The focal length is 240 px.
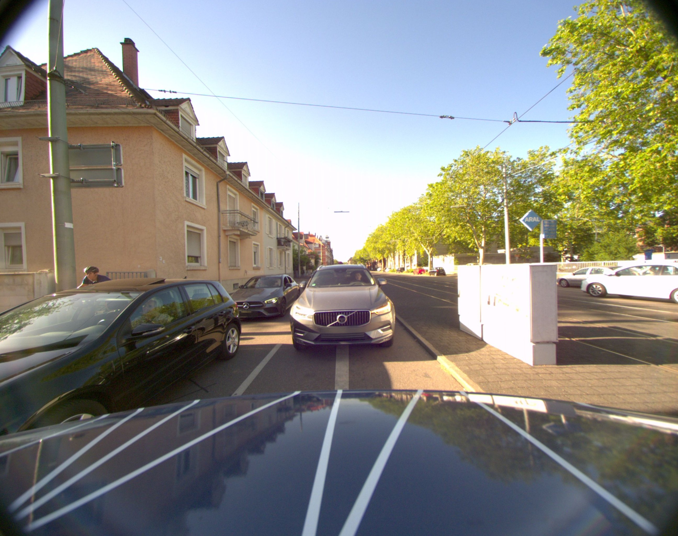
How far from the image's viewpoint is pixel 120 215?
362 inches

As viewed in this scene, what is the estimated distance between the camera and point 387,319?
408 centimetres

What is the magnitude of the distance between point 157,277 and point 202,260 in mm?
3327

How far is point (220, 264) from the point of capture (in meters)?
13.9

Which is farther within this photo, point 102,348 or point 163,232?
point 163,232

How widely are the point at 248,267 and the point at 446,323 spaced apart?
51.5 feet

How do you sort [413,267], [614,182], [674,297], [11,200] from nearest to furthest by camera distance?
[674,297], [11,200], [614,182], [413,267]

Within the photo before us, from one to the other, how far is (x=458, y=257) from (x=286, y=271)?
31.5m

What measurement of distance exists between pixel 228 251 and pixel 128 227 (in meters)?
6.10

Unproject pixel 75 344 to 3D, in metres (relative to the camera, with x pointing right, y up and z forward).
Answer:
(-3.47, -0.97, 3.12)

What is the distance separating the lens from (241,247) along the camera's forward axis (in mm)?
17240

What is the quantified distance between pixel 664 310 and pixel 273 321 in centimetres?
1241

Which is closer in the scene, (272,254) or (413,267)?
(272,254)

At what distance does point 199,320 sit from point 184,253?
9.02 m

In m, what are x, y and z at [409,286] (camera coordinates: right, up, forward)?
(5.20, -1.20, 17.87)

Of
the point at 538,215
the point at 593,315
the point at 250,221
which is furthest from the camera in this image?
the point at 538,215

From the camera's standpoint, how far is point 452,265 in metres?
42.3

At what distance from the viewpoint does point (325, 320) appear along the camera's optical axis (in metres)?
3.76

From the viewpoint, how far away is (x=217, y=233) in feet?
45.6

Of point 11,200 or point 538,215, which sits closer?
point 11,200

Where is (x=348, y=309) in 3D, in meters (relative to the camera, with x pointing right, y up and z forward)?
(0.13, -0.64, 3.94)

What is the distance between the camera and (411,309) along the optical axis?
8636 millimetres

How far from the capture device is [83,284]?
18.3 feet
